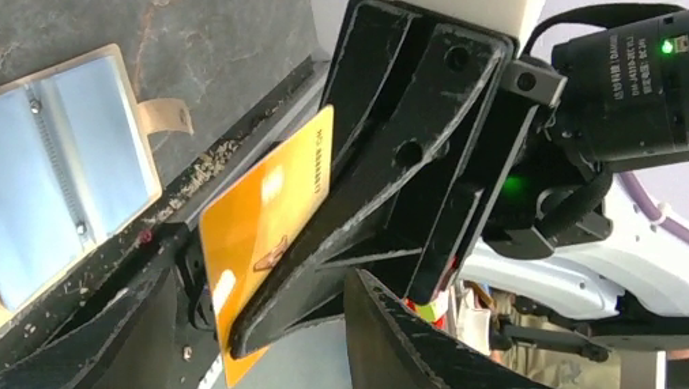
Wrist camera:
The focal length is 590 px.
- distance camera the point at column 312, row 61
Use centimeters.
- Approx. 66.6 centimeters.
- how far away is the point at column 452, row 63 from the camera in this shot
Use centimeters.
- Approx. 19.4 centimeters.
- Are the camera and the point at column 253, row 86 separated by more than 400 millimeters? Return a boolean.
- True
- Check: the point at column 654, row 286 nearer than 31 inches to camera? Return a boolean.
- True
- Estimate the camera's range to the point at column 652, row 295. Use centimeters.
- Approx. 45.4 centimeters.
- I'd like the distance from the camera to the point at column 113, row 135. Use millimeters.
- Approx. 345 millimeters.
